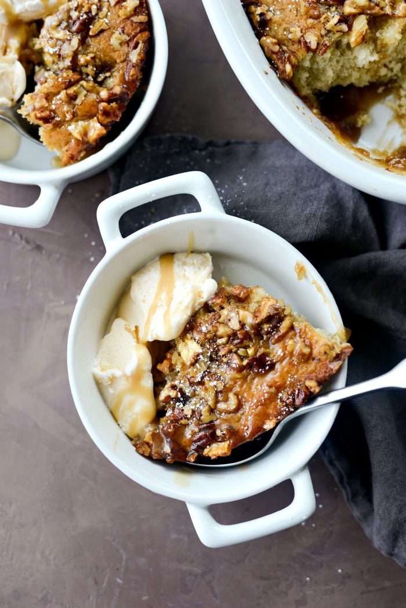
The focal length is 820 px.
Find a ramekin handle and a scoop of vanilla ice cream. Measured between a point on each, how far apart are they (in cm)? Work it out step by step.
Ramekin handle: at (259, 524), depth ≈ 39.7 cm
Scoop of vanilla ice cream: at (126, 378), depth ≈ 40.9 cm
Offset in the image plane ≈ 9.5 cm
Depth offset = 40.9 - 39.7 = 1.2 cm
Straight-line distance = sqrt(offset in the image plane^2 + depth offset^2) = sqrt(9.5^2 + 1.2^2) = 9.6 cm
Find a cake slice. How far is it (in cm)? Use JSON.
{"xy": [235, 374], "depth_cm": 39.5}
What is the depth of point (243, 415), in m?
0.397
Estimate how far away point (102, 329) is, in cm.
43.1
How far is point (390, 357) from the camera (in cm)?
45.8
